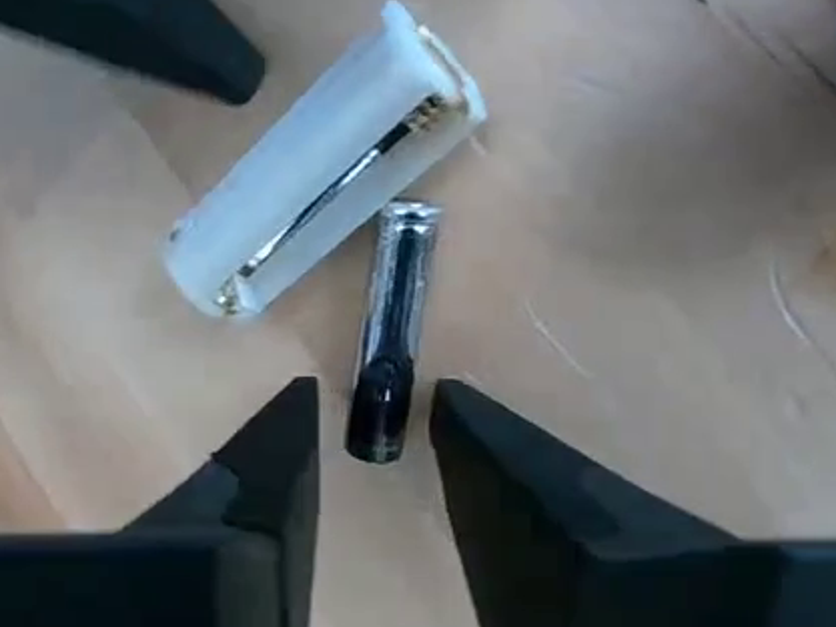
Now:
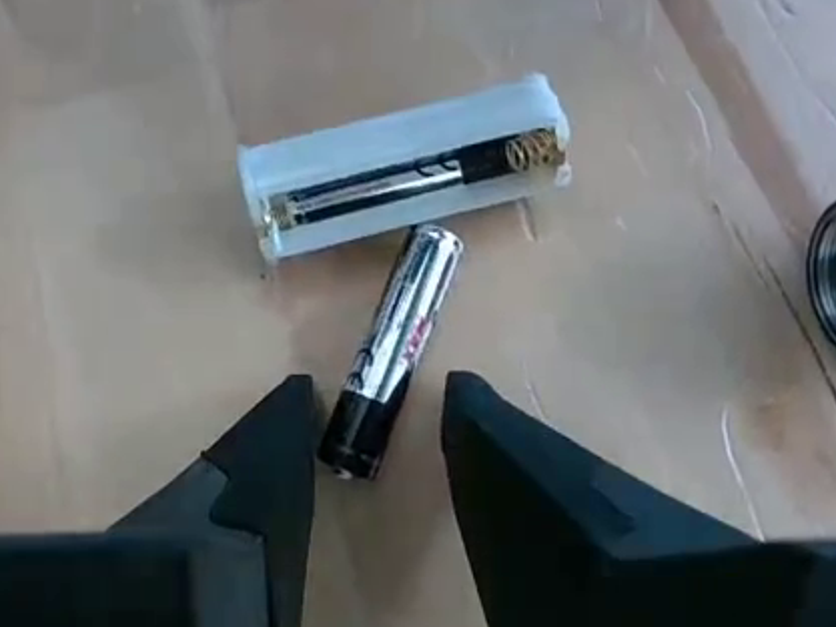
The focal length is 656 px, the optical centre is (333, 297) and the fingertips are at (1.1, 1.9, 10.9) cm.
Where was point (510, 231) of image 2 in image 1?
[472, 160]
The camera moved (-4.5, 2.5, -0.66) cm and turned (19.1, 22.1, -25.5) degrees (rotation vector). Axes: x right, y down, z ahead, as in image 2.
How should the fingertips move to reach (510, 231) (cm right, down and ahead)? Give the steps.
Same point in image 1: (472, 160)
Lens distortion: small
With the camera's turn undone = (472, 160) rotated by (-19.1, -22.1, 25.5) degrees = (218, 393)
Parallax in x = 218 - 510 = -292 px
Pixels from centre = 218 - 333 = -115 px
Depth = (focal length · move right - pixels from centre · move ahead) / parallax = (656 · (-4.5) - (-115) · (-0.66)) / (-292) = (-2952 - 75.9) / (-292) = -3027.9 / (-292) = 10.4 cm
Right of the camera = (x - centre x) · depth / focal length = (510 - 333) · 10.4 / 656 = 2.8 cm
Down from the camera = (y - centre y) · depth / focal length = (231 - 297) · 10.4 / 656 = -1.0 cm
From the fingertips = (right, down, depth) - fingertips = (2.8, -1.0, 10.4) - (1.1, 1.9, 10.9) = (1.7, -2.9, -0.5) cm
If I closed now, would that point be between the fingertips? no
